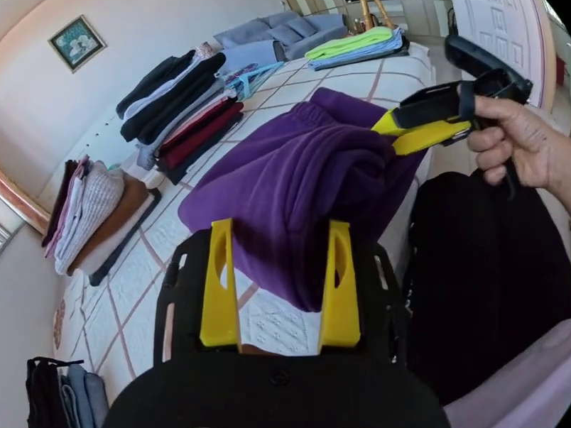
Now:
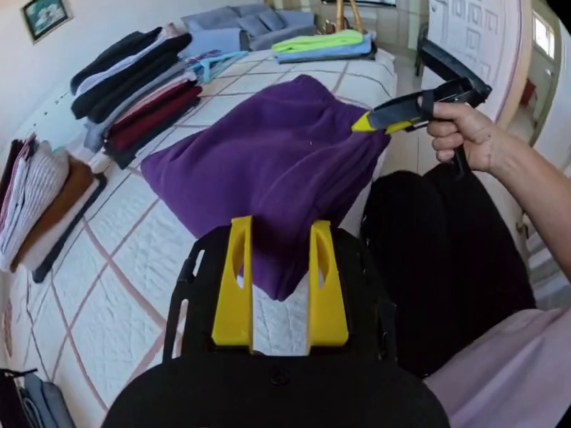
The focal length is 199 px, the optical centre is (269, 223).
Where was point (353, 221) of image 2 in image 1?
[399, 227]
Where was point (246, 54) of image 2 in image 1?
[282, 64]
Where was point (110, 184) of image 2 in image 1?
[164, 198]
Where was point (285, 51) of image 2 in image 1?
[318, 57]
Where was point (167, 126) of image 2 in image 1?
[214, 143]
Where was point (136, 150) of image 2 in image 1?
[186, 167]
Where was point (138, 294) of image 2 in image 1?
hidden
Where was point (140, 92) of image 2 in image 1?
[184, 113]
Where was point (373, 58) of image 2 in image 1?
[406, 53]
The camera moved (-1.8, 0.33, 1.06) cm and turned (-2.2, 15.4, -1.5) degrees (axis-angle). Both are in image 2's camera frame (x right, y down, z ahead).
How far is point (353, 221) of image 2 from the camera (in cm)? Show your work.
In image 1: (399, 227)
Lens distortion: too large to triangulate
Depth ≈ 33.3 cm
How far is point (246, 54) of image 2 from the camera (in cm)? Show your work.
In image 1: (282, 64)
Lens distortion: too large to triangulate
Depth ≈ 102.5 cm
